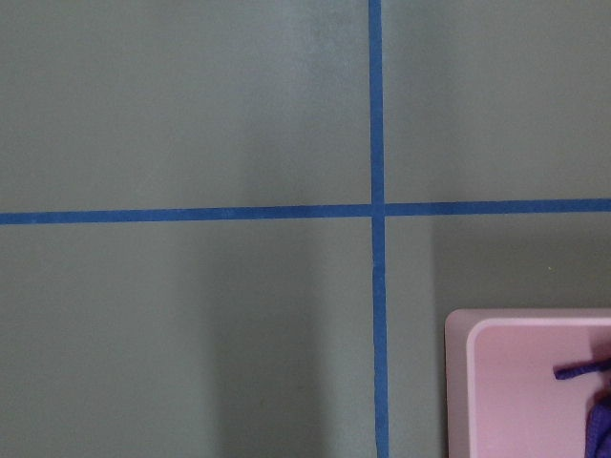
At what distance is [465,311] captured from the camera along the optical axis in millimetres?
316

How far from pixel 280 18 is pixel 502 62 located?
0.180 m

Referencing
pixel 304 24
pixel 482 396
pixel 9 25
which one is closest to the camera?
pixel 482 396

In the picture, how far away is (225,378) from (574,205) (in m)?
0.301

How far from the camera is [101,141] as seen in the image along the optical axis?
373 millimetres

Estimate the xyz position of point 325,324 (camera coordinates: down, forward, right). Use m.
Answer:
(0.077, 0.349, 0.015)

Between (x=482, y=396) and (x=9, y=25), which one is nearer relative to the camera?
(x=482, y=396)

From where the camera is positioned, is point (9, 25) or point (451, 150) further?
point (9, 25)

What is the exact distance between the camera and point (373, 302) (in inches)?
13.60

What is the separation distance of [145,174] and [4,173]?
0.423 ft

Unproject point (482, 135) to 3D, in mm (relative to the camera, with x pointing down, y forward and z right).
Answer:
(-72, 342, 136)

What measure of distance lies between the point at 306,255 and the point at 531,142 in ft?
0.634

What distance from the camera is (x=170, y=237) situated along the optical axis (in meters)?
0.364

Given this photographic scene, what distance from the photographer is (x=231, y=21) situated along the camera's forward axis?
366 millimetres

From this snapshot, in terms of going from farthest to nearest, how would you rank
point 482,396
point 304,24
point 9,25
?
point 9,25 > point 304,24 > point 482,396

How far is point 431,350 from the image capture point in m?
0.340

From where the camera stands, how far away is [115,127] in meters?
0.373

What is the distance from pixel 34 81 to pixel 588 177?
18.13 inches

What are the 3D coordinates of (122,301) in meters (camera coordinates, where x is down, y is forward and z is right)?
(0.061, 0.366, -0.153)

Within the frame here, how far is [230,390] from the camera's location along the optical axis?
1.162 feet

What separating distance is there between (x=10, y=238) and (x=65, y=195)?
0.062 m

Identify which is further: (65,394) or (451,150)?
(65,394)

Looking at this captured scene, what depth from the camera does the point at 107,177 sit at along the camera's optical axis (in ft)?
1.220
